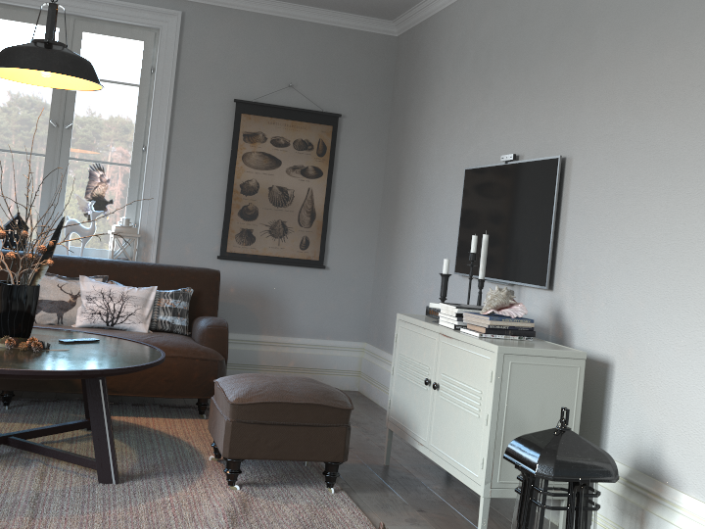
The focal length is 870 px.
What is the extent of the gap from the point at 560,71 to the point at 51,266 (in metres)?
3.19

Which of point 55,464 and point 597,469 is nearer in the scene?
point 597,469

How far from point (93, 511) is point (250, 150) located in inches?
133

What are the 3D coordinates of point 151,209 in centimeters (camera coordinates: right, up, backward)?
(-139, 38, -598)

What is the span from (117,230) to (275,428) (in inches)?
103

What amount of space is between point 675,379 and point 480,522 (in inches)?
35.1

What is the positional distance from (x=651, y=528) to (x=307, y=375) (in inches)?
139

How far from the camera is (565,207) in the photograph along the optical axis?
390 centimetres

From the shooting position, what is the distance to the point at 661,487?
3101 mm

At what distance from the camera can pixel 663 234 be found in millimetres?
3217

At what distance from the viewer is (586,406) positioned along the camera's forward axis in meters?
3.62

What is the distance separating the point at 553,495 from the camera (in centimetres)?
289

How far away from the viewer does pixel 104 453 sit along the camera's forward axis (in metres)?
3.57

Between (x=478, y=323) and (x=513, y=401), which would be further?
(x=478, y=323)

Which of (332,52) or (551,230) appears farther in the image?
(332,52)

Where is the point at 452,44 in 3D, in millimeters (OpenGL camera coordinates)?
(627, 1372, -5370)

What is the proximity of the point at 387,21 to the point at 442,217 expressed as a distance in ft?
6.05

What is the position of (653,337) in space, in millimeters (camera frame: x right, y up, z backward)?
(1109, -268, -3226)

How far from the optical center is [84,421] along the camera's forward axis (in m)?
4.24

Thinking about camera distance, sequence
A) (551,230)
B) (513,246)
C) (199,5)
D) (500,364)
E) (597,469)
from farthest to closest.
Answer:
(199,5) → (513,246) → (551,230) → (500,364) → (597,469)

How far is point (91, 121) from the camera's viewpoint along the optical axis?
19.4 ft

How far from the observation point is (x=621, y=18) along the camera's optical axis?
3.59 meters

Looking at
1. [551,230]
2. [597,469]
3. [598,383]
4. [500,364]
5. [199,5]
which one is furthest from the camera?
[199,5]
